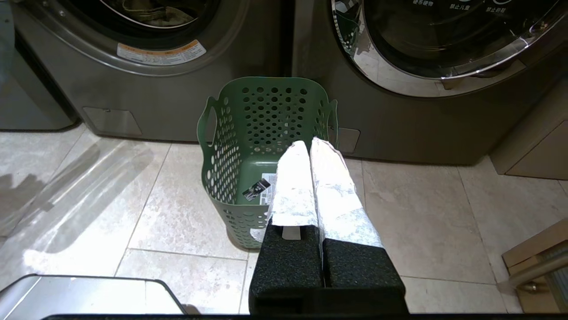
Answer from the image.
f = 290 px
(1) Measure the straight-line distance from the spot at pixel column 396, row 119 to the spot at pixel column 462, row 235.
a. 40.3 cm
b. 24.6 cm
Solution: a. 40.3 cm
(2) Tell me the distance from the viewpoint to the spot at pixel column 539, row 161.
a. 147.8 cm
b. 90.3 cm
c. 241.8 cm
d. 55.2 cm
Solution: b. 90.3 cm
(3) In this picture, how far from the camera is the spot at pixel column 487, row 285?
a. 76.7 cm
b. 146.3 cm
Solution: a. 76.7 cm
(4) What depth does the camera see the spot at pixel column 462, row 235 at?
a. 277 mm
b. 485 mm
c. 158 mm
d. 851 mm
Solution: d. 851 mm
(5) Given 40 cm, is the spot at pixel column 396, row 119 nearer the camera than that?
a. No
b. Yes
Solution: a. No
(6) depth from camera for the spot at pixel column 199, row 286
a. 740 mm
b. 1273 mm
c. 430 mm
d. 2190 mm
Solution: a. 740 mm
